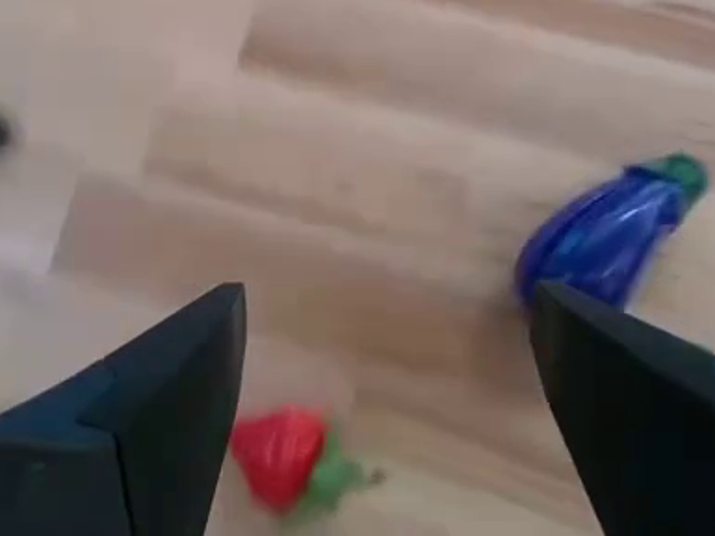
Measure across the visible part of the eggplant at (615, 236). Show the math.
True size ≈ 2.9 cm
Edges: (569, 203), (648, 259)
Size in pixels = √((648 - 569)² + (259 - 203)²) = 97 px
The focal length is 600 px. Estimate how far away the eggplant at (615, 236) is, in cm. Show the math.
Distance = focal length · true size / size in pixels = 600 · 2.9 / 97 = 17.9 cm
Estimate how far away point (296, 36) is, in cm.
22.7
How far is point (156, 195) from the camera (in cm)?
22.0
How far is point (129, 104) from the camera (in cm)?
22.5
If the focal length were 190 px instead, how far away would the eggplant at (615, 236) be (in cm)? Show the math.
Distance = focal length · true size / size in pixels = 190 · 2.9 / 97 = 5.7 cm
